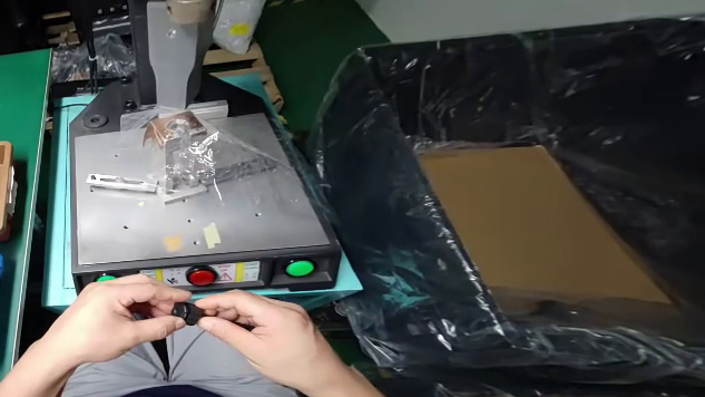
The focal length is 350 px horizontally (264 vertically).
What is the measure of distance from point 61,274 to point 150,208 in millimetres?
221

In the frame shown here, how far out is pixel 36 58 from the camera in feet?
2.271

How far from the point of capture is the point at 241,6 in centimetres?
175.4

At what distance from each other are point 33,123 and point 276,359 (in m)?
0.690

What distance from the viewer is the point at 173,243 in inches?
18.99

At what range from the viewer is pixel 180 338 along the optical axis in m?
0.550

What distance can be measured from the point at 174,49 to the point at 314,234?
37.5cm

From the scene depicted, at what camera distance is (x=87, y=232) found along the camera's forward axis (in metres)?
0.440

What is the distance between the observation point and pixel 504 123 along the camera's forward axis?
3.294 feet

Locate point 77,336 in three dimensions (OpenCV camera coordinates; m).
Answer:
(-0.176, 0.139, 0.206)

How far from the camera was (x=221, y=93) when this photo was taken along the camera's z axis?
0.741 m

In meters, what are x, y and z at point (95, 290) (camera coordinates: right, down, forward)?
(-0.171, 0.094, 0.228)

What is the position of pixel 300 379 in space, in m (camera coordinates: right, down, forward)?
(-0.024, 0.186, 0.295)

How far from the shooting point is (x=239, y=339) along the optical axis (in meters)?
0.299

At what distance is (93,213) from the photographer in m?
0.467
